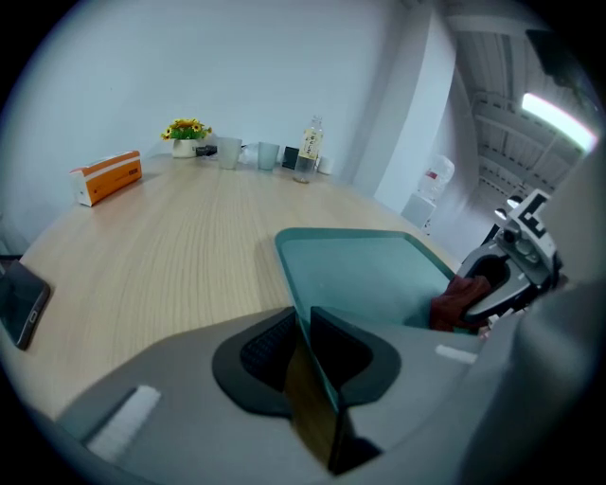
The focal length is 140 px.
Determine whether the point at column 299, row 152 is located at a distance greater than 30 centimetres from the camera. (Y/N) Y
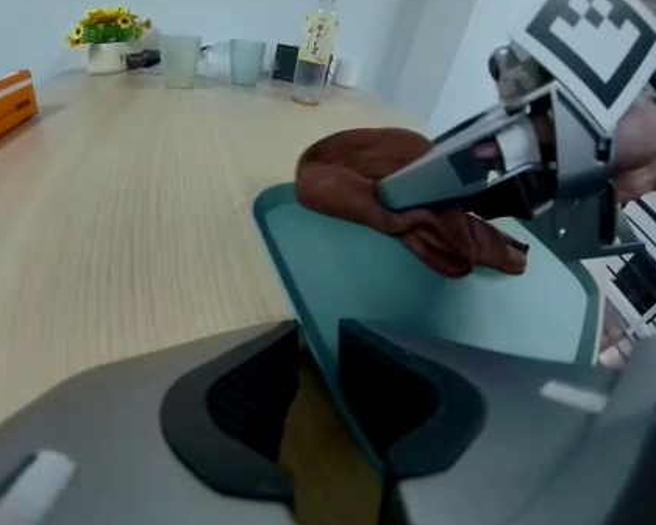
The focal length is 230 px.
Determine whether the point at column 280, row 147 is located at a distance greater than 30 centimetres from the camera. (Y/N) N
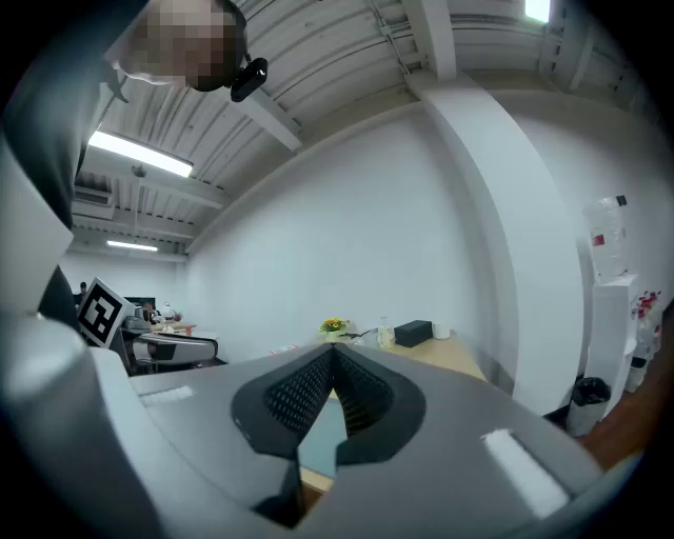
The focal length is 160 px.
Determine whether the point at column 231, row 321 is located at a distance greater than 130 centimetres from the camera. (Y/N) Y
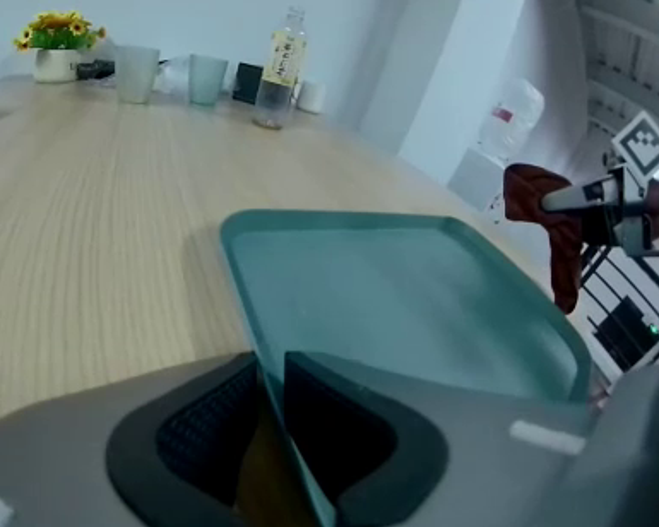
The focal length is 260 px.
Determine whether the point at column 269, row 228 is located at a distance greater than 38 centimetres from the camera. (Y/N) N
